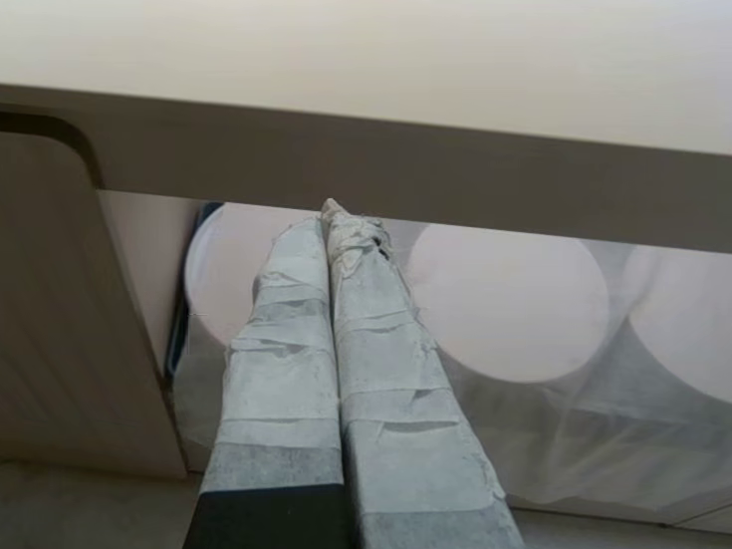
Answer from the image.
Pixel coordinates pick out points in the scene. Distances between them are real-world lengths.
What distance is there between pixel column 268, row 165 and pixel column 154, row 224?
27.7 cm
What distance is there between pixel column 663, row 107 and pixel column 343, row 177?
18.1 cm
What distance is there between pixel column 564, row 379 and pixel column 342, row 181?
48.4 cm
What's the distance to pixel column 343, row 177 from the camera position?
39.0 cm
